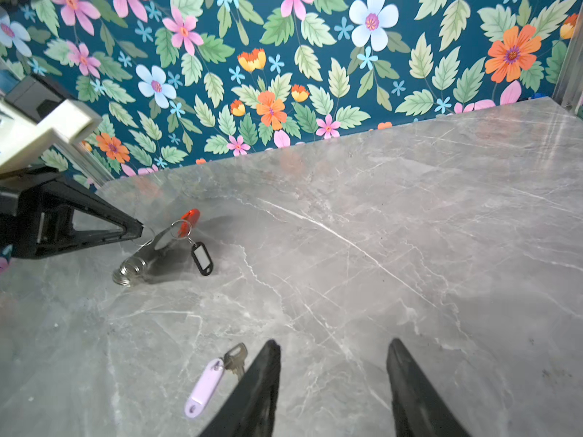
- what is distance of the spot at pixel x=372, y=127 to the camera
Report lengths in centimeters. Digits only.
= 54
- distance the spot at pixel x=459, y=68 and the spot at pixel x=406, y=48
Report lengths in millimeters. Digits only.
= 110
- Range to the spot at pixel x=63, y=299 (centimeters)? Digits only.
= 47
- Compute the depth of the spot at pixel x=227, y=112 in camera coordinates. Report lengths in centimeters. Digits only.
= 62
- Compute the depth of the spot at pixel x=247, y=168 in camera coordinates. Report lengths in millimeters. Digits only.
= 579
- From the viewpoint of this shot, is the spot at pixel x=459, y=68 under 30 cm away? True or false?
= false
